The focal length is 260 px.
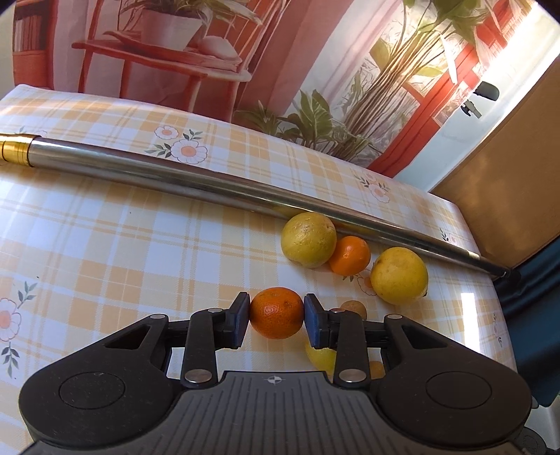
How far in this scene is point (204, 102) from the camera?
0.619m

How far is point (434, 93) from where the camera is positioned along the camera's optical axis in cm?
55.9

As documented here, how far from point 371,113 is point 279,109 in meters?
0.258

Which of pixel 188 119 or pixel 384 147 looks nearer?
pixel 188 119

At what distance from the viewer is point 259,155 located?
1.074ft

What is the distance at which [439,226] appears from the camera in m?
0.446

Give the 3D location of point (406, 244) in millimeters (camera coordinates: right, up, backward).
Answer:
(177, -12, -318)

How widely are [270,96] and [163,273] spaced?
58.8 centimetres

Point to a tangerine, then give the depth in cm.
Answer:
(277, 312), 12.7 cm

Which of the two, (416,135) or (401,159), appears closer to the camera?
(416,135)

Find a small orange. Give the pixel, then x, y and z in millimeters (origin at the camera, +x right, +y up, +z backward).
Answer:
[350, 254], at (74, -18, -246)

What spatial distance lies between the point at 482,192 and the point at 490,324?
379mm

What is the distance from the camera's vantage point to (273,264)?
24.0 cm

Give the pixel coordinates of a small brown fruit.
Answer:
(354, 308)

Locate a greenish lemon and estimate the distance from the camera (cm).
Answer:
(308, 240), 22.7 cm

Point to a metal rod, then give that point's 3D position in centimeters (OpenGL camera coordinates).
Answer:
(209,182), at (-5.9, 4.8, -23.0)

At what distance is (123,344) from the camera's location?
0.073m

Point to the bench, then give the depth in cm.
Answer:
[104,245], 18.0 cm

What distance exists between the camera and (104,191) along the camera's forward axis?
0.669 ft

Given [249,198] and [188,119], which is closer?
[249,198]

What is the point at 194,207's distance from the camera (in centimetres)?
23.7

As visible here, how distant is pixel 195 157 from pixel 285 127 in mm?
488

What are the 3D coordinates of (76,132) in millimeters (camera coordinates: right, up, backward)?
(-231, 120, -223)
